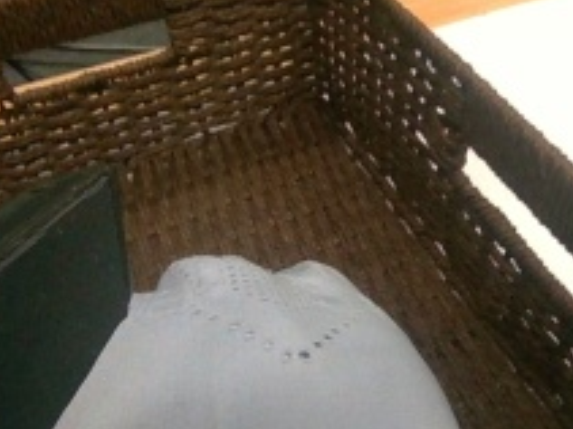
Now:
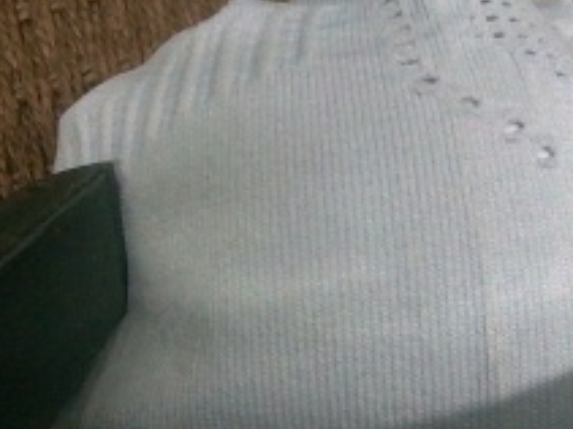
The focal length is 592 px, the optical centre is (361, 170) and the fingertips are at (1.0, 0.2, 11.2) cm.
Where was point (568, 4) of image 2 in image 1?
[315, 267]
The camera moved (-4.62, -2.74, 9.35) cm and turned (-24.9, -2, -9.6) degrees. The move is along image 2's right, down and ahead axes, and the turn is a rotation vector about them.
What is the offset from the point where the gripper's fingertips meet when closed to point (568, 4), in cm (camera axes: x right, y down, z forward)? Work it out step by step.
Match in image 1: (315, 267)
Lens distortion: small
Without the rotation = (315, 267) rotated by (24.9, 2, 9.6) degrees = (341, -2)
Disparity in x = 341 - 568 = -227 px
Pixels from centre = 341 - 361 = -20 px
Depth = (focal length * move right - pixels from centre * move ahead) / disparity = (592 * (-4.62) - (-20) * 9.35) / (-227) = (-2735.04 - (-187)) / (-227) = -2548.04 / (-227) = 11.2 cm
Right of the camera = (x - centre x) * depth / focal length = (568 - 361) * 11.2 / 592 = 3.9 cm
Down from the camera = (y - centre y) * depth / focal length = (4 - 170) * 11.2 / 592 = -3.1 cm
Offset = (right, down, depth) - fingertips = (3.9, -3.1, 11.2) - (1.0, 0.2, 11.2) = (2.9, -3.3, 0.0) cm
Would the fingertips close on that exact spot? no
